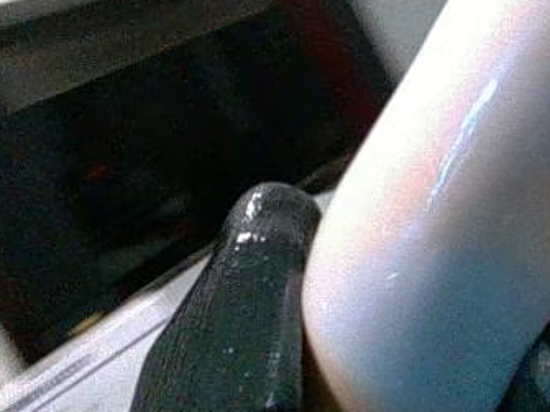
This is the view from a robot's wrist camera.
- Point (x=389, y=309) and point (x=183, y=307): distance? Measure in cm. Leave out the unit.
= 2.2
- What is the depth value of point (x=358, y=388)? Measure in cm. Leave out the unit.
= 6.4
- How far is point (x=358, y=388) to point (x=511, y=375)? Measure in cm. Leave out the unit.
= 1.4
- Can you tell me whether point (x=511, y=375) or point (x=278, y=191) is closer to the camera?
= point (x=511, y=375)
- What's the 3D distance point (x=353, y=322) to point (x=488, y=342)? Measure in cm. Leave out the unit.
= 1.2
